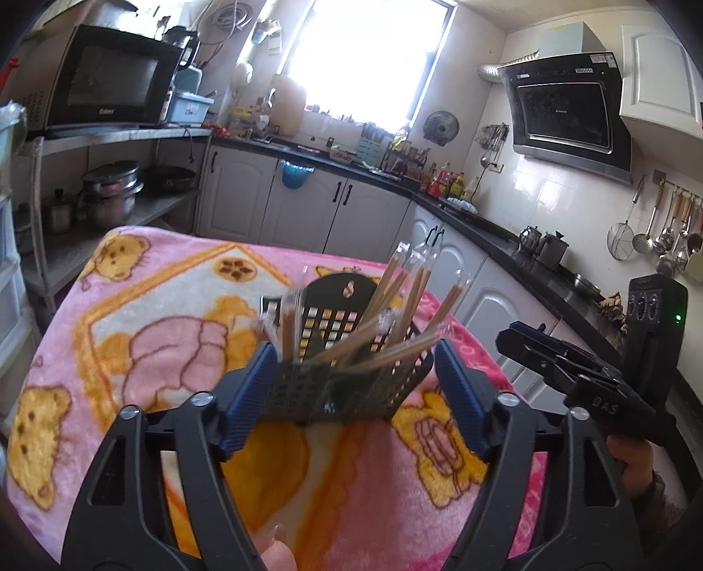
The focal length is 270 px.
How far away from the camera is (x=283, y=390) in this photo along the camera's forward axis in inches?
9.12

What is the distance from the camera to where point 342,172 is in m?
1.449

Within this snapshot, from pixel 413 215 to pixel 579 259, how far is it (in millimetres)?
958

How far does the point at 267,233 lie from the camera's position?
156.6cm

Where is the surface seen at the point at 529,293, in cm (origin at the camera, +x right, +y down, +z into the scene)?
(51.4, 3.8, 65.9)

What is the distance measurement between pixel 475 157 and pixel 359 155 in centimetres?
92.4

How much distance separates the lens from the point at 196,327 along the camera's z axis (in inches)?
13.03

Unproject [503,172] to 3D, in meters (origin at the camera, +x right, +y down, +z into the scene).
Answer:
(1.046, -0.738, 1.537)

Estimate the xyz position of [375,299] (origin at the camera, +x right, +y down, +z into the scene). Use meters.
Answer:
(0.025, 0.020, 0.283)

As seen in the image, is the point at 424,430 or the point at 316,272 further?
the point at 316,272

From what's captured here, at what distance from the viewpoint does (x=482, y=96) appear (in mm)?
1723

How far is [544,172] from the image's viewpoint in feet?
3.887

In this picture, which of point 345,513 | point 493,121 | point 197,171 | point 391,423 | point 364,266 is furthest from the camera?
point 493,121

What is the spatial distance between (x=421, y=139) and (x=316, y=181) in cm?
102.5

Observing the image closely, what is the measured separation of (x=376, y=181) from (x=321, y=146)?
2.173ft

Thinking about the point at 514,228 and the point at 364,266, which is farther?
the point at 514,228

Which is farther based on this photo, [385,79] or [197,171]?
[385,79]

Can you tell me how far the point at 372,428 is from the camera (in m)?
0.293

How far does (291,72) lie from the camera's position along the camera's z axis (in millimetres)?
1601

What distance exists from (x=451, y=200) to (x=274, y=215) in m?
1.077

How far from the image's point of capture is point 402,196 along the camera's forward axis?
1.559 metres

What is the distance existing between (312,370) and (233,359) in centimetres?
14.9

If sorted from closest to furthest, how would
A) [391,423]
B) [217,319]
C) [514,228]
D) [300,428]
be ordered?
[300,428] → [391,423] → [217,319] → [514,228]
